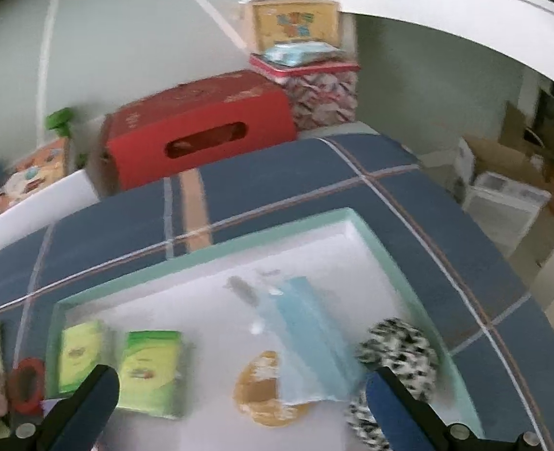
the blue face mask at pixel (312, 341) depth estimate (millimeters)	172
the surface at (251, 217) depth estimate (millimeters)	318
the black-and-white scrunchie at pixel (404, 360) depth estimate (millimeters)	151
